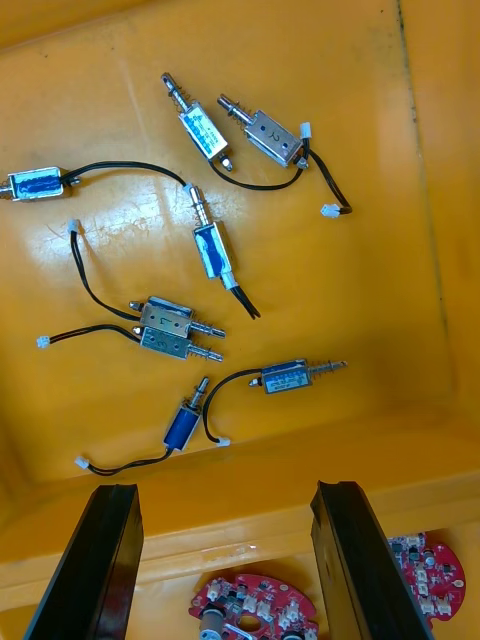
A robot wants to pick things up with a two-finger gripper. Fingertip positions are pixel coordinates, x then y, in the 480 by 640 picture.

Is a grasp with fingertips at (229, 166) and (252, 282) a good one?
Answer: No

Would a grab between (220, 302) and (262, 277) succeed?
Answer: Yes

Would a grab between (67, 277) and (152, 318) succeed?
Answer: No

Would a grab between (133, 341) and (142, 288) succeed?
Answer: No

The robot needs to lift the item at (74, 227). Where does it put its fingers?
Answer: [[71, 292], [110, 267]]

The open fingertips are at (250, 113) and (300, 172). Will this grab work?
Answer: No

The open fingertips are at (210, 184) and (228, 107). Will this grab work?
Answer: No

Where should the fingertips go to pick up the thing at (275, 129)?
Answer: [[261, 181], [285, 103]]

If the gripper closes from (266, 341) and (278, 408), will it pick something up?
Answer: Yes

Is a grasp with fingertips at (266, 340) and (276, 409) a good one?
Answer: Yes

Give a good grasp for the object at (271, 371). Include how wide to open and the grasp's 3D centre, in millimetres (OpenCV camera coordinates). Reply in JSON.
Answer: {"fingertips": [[279, 347], [290, 398]], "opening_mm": 36, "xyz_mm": [35, 40, 250]}

